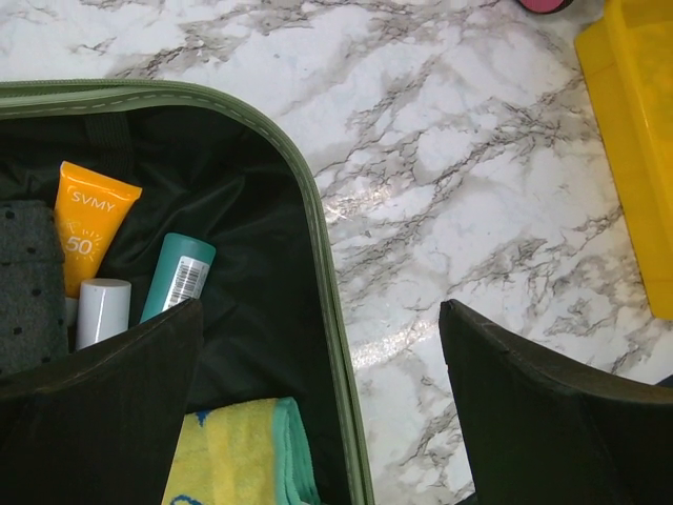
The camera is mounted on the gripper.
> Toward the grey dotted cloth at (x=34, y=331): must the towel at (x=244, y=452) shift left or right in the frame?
Left
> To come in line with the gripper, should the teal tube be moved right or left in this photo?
Right
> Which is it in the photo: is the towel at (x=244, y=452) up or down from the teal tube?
Down
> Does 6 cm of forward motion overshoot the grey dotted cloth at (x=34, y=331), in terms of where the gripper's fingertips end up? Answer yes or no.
Yes
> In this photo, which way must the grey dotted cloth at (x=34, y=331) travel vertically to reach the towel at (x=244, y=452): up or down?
Down
